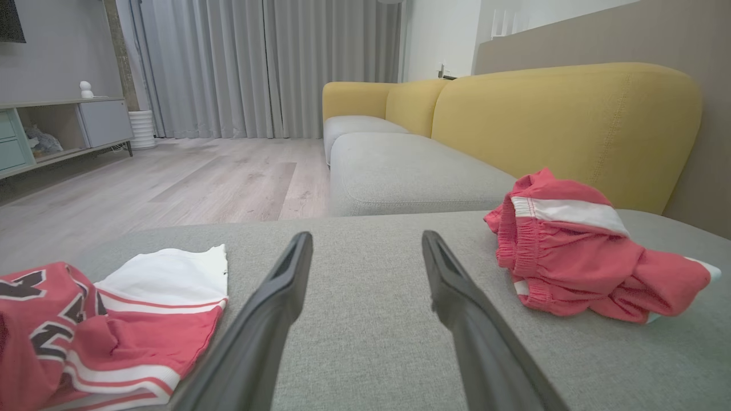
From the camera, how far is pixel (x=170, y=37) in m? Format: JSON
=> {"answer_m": 2.94}
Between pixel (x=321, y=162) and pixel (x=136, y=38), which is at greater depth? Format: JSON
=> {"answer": "pixel (x=136, y=38)"}
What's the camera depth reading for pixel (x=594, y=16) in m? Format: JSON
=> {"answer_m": 0.97}
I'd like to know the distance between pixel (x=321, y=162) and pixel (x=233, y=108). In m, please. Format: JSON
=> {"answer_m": 1.72}
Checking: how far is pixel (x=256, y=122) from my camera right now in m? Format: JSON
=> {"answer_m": 3.42}
